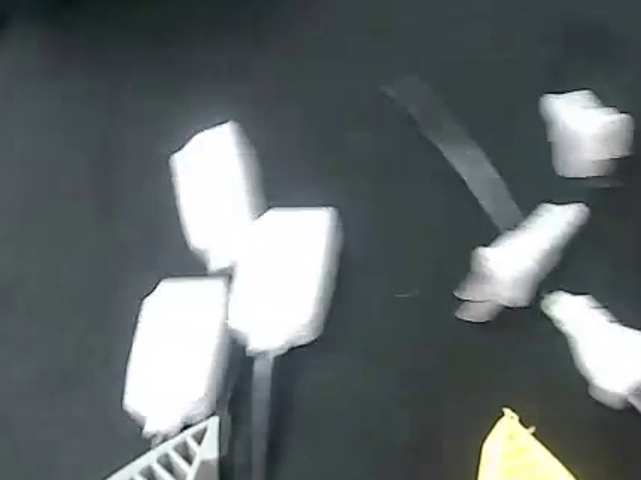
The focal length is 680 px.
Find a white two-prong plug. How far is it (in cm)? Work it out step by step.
Position in the image: (509, 267)
Edges: (472, 320), (551, 204)
Apparent size = √((551 − 472)² + (320 − 204)²) = 140 px
Physical size ≈ 5.1 cm
Depth = focal length × physical size / apparent size = 680 × 5.1 / 140 = 24.8 cm
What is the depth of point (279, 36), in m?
0.31
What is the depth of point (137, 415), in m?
0.24
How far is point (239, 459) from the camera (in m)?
0.23
